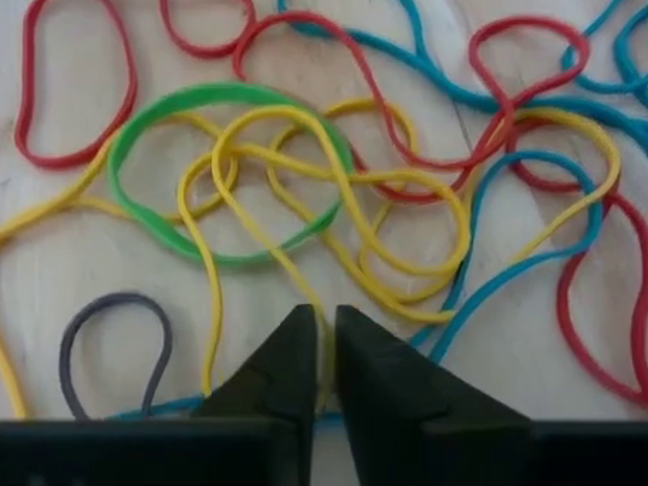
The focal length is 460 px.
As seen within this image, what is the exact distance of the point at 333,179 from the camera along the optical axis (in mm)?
124

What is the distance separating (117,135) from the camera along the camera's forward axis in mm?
122

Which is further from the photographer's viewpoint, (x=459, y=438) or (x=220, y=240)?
(x=220, y=240)

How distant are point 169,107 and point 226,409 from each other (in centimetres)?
9.7

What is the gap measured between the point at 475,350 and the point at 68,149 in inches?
4.78

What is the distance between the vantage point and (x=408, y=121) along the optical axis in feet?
0.441

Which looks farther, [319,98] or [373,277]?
[319,98]

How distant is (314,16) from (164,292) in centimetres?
9.6

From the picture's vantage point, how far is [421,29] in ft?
0.488

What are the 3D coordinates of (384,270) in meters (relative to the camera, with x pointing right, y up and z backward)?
(0.015, -0.007, -0.119)

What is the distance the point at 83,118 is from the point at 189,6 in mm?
52

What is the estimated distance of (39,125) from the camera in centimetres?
12.7

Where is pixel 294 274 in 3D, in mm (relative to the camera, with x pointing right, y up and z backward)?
(-7, -8, -115)

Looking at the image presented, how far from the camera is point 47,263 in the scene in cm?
11.3

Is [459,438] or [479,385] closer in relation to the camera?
[459,438]

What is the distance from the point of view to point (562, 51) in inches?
5.92

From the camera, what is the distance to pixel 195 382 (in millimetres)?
106
